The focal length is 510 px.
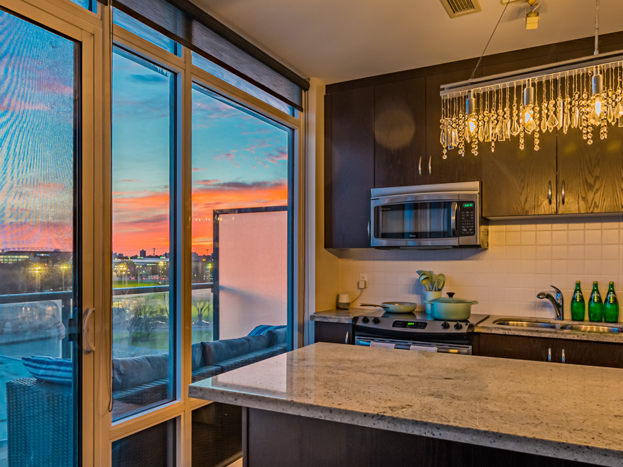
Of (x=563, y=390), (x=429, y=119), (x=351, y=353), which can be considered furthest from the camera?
(x=429, y=119)

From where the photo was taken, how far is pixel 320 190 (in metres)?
3.99

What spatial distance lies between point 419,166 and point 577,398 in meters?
2.48

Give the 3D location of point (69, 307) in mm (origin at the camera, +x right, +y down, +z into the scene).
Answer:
(-989, 312, 2115)

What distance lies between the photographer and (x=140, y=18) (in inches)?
99.5

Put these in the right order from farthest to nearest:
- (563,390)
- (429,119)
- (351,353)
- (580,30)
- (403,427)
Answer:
(429,119) > (580,30) > (351,353) > (563,390) > (403,427)

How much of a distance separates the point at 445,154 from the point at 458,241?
0.60m

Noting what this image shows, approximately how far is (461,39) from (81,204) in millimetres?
2416

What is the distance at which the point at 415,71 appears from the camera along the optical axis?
3.72m

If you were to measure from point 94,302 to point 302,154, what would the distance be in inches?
86.7

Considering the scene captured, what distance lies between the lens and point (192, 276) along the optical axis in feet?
9.19

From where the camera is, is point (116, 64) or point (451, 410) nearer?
point (451, 410)

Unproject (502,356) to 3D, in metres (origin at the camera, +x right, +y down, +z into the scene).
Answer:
(1.17, 0.76, 2.99)

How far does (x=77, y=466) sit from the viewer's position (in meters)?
2.08

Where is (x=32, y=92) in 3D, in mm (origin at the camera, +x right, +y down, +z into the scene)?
(-1063, -531, 2046)

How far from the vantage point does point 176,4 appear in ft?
8.88

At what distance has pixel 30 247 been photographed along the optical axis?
78.5 inches

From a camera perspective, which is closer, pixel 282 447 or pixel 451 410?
pixel 451 410

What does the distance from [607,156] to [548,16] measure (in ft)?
2.96

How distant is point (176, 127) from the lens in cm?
275

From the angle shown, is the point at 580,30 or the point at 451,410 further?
the point at 580,30

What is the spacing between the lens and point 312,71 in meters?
3.85

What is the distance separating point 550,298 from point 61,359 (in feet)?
9.50
